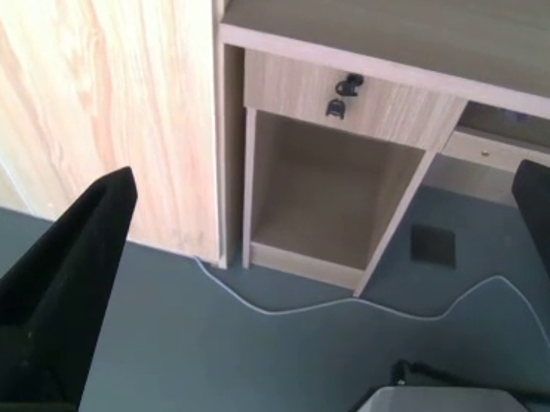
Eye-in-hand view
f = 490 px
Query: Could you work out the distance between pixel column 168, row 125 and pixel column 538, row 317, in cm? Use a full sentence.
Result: The Euclidean distance from pixel column 168, row 125 to pixel column 538, row 317 measures 99.6 cm.
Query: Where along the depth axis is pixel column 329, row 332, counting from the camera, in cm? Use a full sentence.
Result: Pixel column 329, row 332 is at a depth of 113.3 cm.
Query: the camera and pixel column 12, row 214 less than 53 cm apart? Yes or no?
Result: No
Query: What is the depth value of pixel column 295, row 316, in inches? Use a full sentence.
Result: The z-distance from the camera to pixel column 295, row 316 is 45.2 in.
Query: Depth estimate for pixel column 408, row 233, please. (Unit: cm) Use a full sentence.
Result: Seen from the camera, pixel column 408, row 233 lies at a depth of 128.9 cm.
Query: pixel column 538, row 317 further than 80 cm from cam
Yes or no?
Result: Yes
